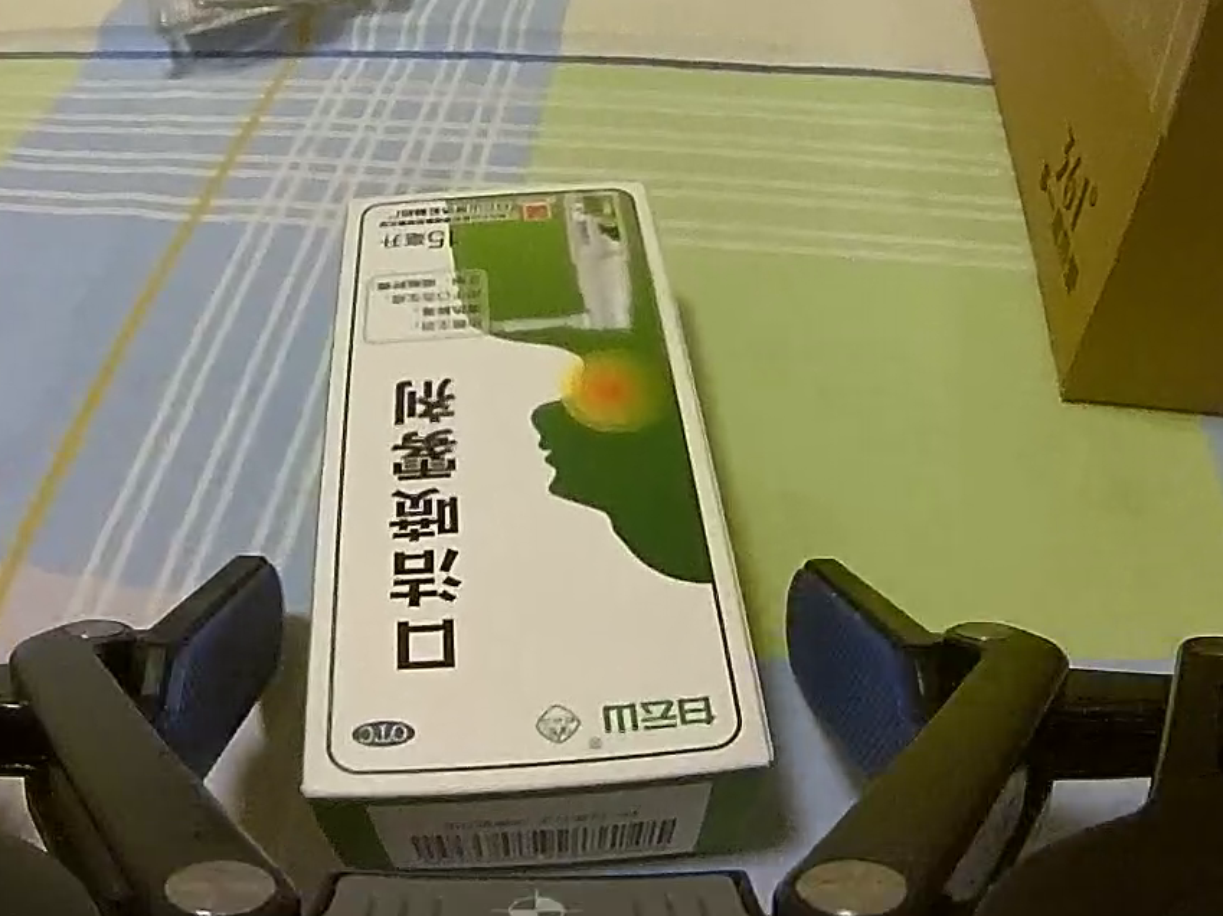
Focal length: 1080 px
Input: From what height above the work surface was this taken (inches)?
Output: 6.0
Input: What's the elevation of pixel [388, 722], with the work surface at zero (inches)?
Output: 1.8
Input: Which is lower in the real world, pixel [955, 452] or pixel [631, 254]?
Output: pixel [955, 452]
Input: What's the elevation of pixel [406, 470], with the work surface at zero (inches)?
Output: 1.8
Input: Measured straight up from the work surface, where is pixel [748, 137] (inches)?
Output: 0.0
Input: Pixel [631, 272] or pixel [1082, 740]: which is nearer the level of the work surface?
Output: pixel [631, 272]
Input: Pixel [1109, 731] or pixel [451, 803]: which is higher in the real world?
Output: pixel [1109, 731]
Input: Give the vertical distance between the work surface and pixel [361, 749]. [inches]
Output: 1.9
